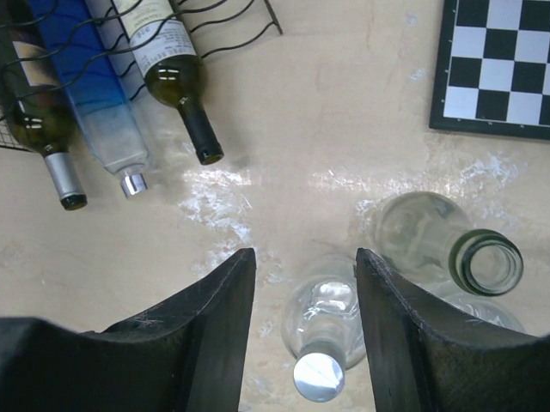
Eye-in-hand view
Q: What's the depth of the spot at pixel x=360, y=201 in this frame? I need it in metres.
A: Estimated at 0.464 m.
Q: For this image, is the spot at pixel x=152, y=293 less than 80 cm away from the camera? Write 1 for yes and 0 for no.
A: 1
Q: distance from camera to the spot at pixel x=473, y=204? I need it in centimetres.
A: 43.7 cm.
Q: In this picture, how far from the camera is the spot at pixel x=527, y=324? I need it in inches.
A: It's 16.7 in away.
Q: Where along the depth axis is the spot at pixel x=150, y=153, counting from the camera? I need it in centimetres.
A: I'd estimate 52.2 cm.
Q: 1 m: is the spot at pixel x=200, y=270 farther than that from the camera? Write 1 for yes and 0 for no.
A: 0
